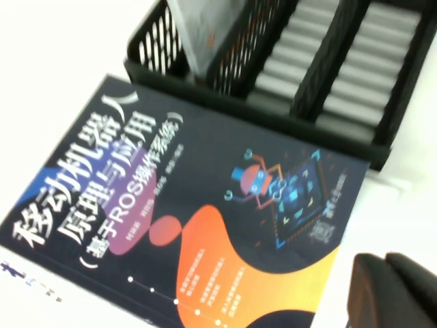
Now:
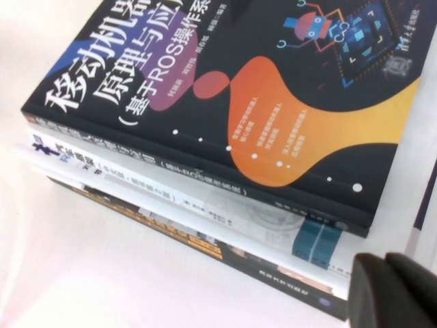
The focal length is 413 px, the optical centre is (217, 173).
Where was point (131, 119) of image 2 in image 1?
[91, 262]
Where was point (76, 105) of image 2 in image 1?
[42, 241]
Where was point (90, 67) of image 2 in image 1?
[56, 200]
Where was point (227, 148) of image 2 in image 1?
[175, 301]
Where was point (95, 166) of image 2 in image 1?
[56, 295]
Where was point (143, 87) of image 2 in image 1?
[104, 227]
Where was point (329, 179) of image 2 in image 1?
out of view
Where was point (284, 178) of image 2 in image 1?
out of view
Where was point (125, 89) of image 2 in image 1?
[88, 227]
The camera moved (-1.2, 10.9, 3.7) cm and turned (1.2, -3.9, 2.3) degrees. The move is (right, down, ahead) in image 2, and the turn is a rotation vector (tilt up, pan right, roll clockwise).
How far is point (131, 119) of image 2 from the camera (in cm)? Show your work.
Match in image 1: (91, 262)
Lens distortion: small
Without the rotation = (91, 262) rotated by (-1.2, 3.9, -2.3) degrees = (124, 274)
Disparity in y = 274 - 119 = 155 px
Pixels from centre = 274 - 173 = 101 px
Depth = (focal length * move down - pixels from centre * move ahead) / disparity = (413 * 10.9 - 101 * 3.7) / 155 = (4501.7 - 373.7) / 155 = 4128 / 155 = 26.6 cm
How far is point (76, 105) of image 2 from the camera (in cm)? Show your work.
Match in image 1: (42, 241)
Lens distortion: small
Without the rotation = (42, 241) rotated by (-1.2, 3.9, -2.3) degrees = (77, 254)
Disparity in y = 254 - 105 = 149 px
Pixels from centre = 254 - 173 = 81 px
Depth = (focal length * move down - pixels from centre * move ahead) / disparity = (413 * 10.9 - 81 * 3.7) / 149 = (4501.7 - 299.7) / 149 = 4202 / 149 = 28.2 cm
